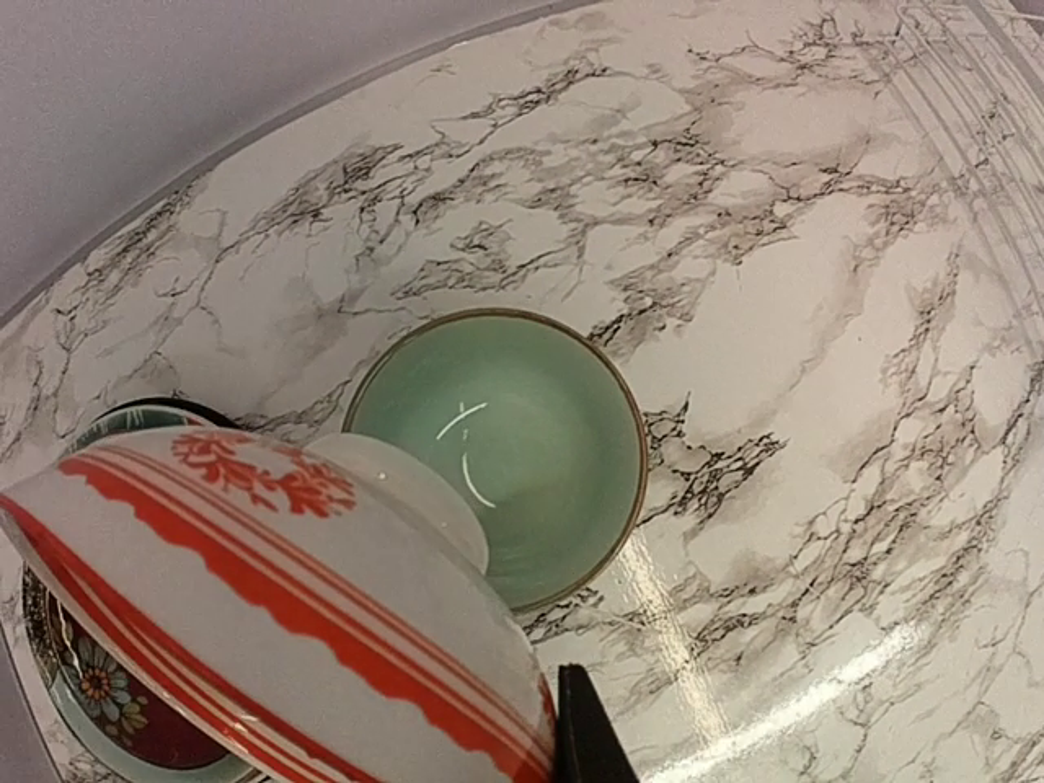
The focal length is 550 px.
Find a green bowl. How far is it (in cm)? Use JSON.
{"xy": [498, 398], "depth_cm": 24.2}
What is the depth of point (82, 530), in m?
0.043
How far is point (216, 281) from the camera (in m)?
0.295
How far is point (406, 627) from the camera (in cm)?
5.2
